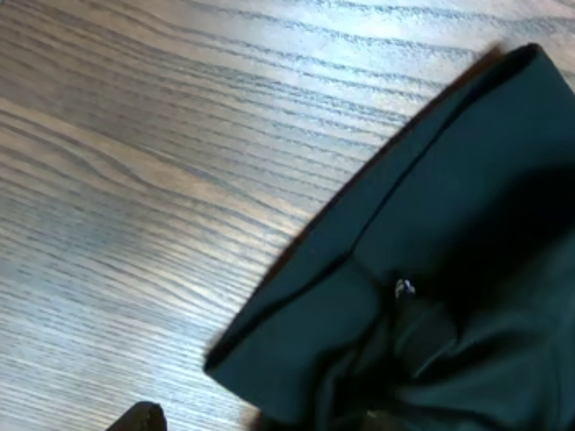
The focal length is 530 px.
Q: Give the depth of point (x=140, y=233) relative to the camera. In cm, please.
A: 23.6cm.
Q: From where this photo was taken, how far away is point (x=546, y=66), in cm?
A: 23.0cm.
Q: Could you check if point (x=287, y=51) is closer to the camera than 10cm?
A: No.
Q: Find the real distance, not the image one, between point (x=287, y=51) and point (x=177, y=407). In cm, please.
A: 18.3cm.
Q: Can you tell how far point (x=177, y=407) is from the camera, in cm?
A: 27.1cm.
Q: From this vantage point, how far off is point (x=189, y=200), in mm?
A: 234mm.
